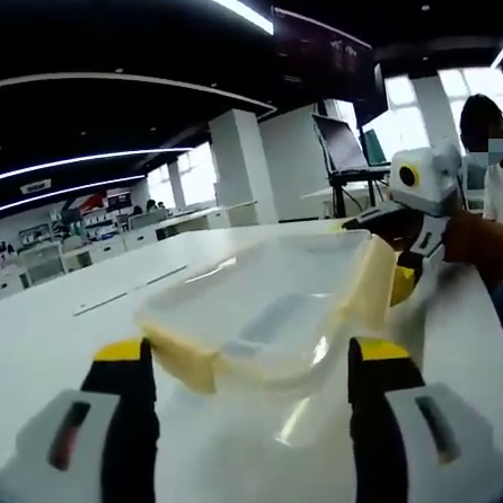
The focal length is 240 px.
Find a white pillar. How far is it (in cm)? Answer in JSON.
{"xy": [238, 152], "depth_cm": 431.6}
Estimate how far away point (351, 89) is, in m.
0.823
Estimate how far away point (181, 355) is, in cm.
9.7
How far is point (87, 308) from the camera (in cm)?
36.8
